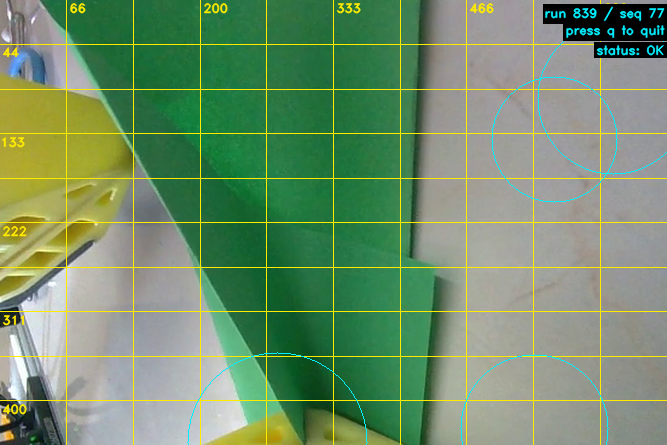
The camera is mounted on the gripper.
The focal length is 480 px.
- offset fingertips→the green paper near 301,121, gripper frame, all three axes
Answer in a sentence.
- For the tool tip to get to the green paper near 301,121, move it 0.001 meters left, 0.057 meters up and 0.018 meters forward.
